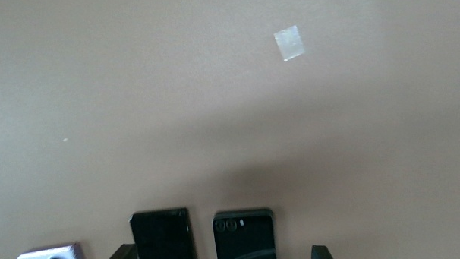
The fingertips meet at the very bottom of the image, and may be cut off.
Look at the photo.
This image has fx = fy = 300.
To center the gripper on the small black phone at (x=244, y=232), go left or right? For alignment with the small black phone at (x=244, y=232), the direction of travel is right.
By how much should the gripper move forward to bring its tips level with the small black phone at (x=244, y=232)? In inches, please. The approach-axis offset between the TCP and the small black phone at (x=244, y=232) is 6.9 inches.
